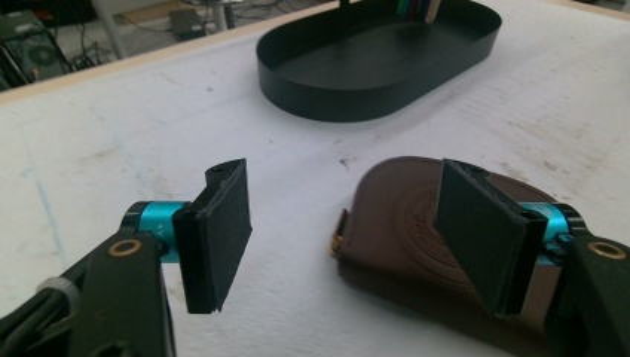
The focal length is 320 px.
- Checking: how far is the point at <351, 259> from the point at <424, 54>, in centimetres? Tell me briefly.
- Somewhere around 28.9 centimetres.
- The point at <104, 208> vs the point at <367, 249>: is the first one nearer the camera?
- No.
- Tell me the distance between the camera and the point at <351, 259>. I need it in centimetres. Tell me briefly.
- Maybe 14.9 centimetres.
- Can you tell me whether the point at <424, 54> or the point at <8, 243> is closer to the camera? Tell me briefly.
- The point at <8, 243> is closer to the camera.
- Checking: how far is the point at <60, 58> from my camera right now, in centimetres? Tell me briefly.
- The point at <60, 58> sits about 128.9 centimetres away.
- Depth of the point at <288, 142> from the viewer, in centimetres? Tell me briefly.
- 24.6 centimetres or so.
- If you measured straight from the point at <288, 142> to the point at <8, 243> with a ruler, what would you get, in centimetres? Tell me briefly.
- approx 18.0 centimetres
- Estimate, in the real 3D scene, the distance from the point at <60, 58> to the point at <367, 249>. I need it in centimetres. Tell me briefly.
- About 163.4 centimetres.
